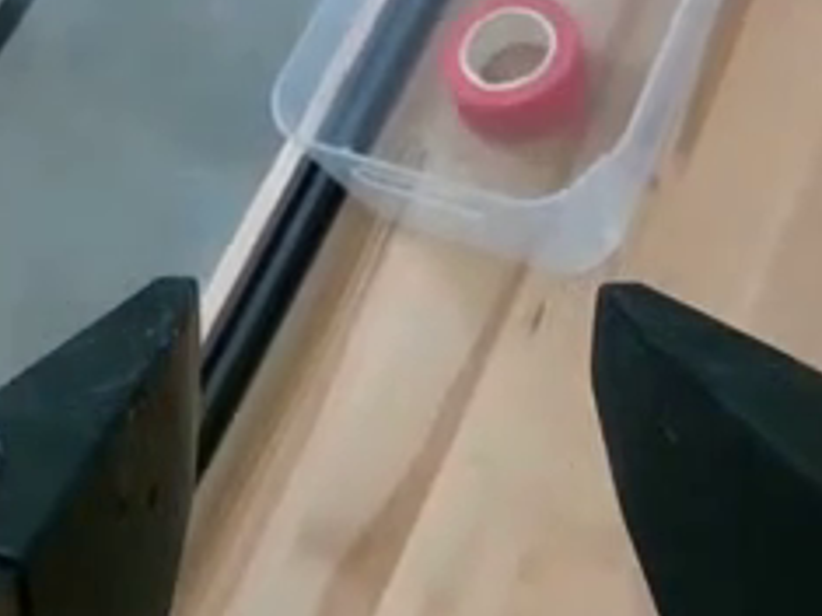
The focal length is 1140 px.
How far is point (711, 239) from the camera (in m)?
0.448
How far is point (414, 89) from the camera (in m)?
0.537
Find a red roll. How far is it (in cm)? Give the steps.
Location: (512, 57)
Edges: (442, 66), (585, 66)
Apparent size = 585 - 442 = 143 px
True size ≈ 6.2 cm
Depth = focal length × true size / apparent size = 1140 × 6.2 / 143 = 49.4 cm
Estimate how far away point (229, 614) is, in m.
0.448
